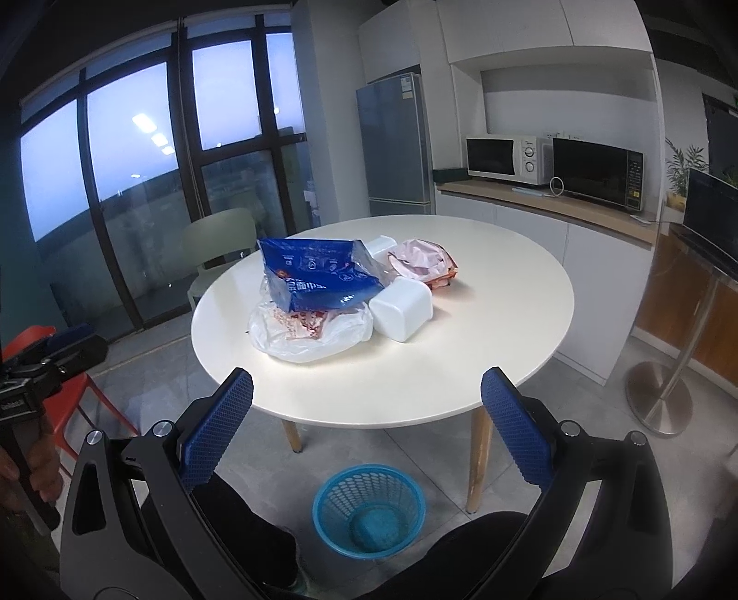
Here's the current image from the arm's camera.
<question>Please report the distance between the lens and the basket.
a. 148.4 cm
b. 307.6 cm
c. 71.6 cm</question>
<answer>c</answer>
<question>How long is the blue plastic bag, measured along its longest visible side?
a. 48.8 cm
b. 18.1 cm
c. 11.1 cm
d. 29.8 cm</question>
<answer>b</answer>
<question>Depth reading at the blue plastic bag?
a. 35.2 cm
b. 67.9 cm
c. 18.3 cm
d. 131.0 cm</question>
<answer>a</answer>
